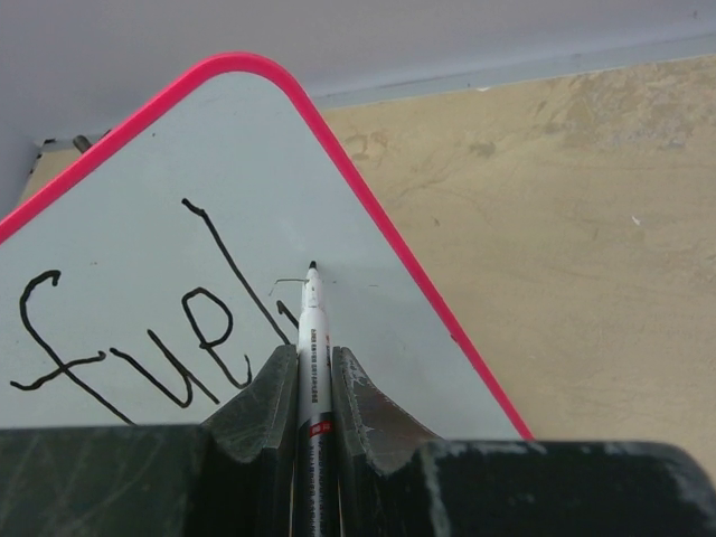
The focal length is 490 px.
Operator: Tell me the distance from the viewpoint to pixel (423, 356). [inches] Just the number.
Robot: 9
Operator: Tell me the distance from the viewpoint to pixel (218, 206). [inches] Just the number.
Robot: 7
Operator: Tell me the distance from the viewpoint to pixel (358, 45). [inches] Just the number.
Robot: 19
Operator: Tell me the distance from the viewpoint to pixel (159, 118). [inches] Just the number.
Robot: 6
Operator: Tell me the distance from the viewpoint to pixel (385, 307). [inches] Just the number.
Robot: 8
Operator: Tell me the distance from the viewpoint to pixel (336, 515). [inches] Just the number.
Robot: 4
